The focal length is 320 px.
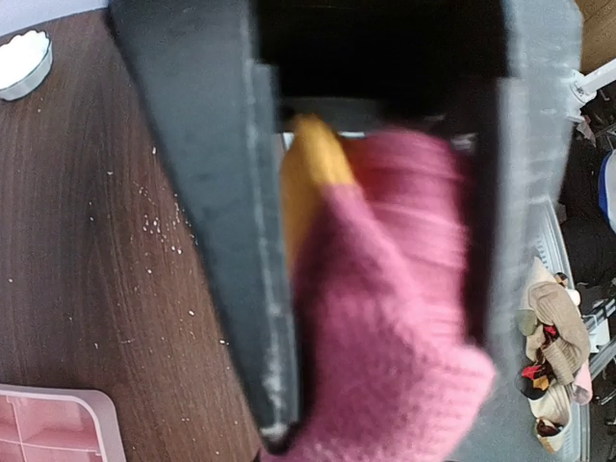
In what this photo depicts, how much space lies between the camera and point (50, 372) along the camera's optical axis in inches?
11.38

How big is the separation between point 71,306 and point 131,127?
0.846 ft

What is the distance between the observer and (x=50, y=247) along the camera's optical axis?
325 mm

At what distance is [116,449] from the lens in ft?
0.867

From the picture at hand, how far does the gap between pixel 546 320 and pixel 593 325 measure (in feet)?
0.760

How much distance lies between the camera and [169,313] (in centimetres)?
35.5

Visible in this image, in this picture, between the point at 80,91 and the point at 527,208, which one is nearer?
the point at 527,208

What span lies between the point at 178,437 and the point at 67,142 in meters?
0.428

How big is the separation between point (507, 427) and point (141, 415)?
22.51 inches

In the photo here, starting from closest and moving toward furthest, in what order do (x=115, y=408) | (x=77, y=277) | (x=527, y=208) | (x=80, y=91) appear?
(x=527, y=208) < (x=115, y=408) < (x=77, y=277) < (x=80, y=91)

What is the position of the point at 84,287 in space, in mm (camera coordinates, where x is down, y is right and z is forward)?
(58, -289, 330)

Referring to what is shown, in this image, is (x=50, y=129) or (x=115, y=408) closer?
(x=115, y=408)

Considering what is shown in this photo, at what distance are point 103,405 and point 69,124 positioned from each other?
0.390 m

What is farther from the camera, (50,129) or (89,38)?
(89,38)

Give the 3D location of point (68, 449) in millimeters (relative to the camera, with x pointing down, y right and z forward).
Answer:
(218, -260, 222)

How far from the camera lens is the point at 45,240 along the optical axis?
1.065ft

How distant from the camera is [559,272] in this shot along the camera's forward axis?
0.529 metres

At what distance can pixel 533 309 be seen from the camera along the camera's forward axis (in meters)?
0.492

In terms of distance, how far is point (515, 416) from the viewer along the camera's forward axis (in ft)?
1.463

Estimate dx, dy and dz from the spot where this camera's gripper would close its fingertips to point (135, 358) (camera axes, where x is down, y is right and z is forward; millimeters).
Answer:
(88, -218, 236)

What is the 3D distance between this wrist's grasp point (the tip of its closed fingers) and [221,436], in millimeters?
325

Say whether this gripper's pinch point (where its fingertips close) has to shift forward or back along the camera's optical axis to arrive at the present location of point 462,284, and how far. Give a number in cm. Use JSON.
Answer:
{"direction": "back", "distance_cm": 4.9}

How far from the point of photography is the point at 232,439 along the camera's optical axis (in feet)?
1.102

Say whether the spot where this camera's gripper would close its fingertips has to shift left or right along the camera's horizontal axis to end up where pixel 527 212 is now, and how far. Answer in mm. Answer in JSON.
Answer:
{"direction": "right", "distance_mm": 30}

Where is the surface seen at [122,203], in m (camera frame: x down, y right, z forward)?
(-0.048, -0.251, 0.368)

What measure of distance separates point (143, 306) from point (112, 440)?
165 mm

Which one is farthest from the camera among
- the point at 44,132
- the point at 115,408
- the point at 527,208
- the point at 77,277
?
the point at 44,132
